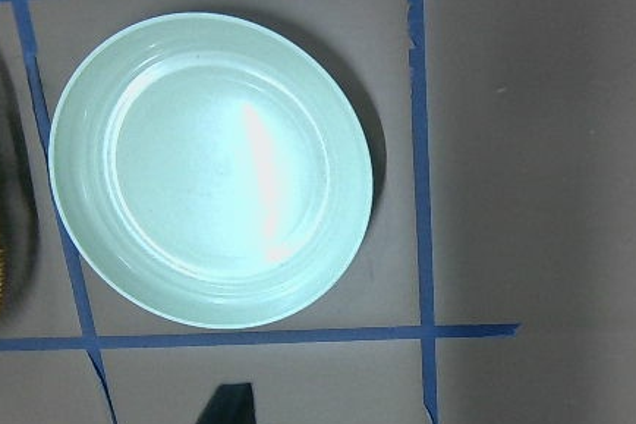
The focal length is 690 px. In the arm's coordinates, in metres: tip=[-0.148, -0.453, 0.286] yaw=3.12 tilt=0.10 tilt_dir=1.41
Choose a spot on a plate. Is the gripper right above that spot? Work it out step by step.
Plate: pixel (211, 170)
Spot straight below the gripper: (444, 153)
Gap right in the picture ≈ -0.148 m
Gap up in the picture ≈ -0.008 m
Picture right, in the arm's axes = (cos(yaw), sin(yaw)) = (cos(3.12), sin(3.12)) = (-1.000, 0.022)
Picture up, in the arm's axes = (-sin(yaw), cos(yaw)) = (-0.022, -1.000)
Move = gap right × picture right + gap up × picture up = -0.148 × (-1.000, 0.022) + (-0.008) × (-0.022, -1.000) = (0.148, 0.005) m
Goal = tip + move = (-0.148, -0.453) + (0.148, 0.005) = (0.000, -0.448) m
Length of the move = √(0.148² + 0.005²) = 0.148 m
Lined up (within 0.02 m)? 0.148 ≥ 0.02, so no
